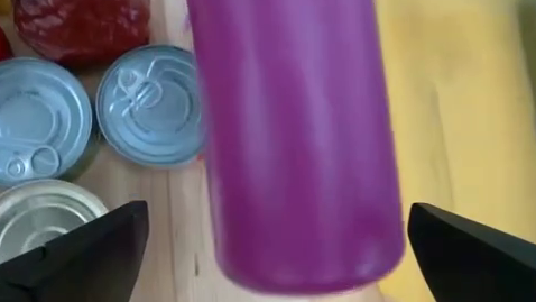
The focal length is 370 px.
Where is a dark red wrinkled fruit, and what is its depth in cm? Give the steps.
Position in the image: (82, 11)
Opposite edges: (14, 10), (149, 10)
Apparent span = 149 - 14 = 135 px
Physical span ≈ 8.1 cm
Distance from the camera = focal length × physical span / apparent span = 370 × 8.1 / 135 = 22.2 cm
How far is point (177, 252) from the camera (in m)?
0.27
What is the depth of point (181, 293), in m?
0.26
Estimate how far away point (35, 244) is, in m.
0.22
